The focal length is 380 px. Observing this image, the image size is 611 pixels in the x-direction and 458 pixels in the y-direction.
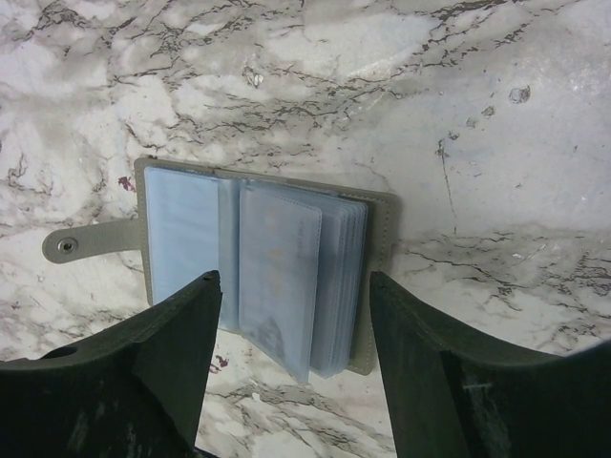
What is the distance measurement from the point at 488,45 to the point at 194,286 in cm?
14.6

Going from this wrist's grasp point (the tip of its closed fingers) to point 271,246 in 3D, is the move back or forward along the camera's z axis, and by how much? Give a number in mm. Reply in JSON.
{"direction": "forward", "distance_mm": 43}

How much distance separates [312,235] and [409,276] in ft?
0.18

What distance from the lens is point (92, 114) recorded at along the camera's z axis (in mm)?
236

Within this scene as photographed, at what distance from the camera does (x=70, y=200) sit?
0.27 m

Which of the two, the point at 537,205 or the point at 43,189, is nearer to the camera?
the point at 537,205

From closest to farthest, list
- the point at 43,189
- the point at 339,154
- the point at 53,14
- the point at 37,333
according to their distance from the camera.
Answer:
the point at 339,154
the point at 53,14
the point at 43,189
the point at 37,333

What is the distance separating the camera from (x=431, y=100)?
0.16m

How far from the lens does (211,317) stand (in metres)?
0.14

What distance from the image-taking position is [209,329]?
0.13 meters

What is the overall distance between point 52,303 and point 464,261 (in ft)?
1.07

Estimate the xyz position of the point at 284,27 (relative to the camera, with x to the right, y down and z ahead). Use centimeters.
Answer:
(-1.2, -9.7, 17.6)

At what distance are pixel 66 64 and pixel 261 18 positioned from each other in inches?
5.49

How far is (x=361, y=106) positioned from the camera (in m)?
0.17

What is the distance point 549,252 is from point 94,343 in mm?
173

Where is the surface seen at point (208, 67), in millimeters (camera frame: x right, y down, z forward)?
(-53, -87, 196)

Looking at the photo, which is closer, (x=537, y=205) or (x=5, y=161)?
(x=537, y=205)

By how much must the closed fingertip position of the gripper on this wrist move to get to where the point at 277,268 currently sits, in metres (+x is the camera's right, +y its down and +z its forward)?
(-0.010, -0.001, 0.043)

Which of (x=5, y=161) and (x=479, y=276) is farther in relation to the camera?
(x=5, y=161)

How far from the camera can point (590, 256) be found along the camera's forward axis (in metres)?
0.16

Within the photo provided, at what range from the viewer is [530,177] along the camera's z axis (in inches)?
6.16

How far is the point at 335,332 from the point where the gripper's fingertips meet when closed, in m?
0.06

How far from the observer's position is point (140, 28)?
205 millimetres

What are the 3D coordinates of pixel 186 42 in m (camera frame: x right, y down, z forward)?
(-0.065, -0.100, 0.197)

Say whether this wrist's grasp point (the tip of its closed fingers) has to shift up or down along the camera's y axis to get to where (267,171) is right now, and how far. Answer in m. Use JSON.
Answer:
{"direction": "up", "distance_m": 0.052}

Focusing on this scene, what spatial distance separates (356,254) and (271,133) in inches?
3.00

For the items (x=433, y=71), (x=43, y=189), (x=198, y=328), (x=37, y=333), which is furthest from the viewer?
(x=37, y=333)
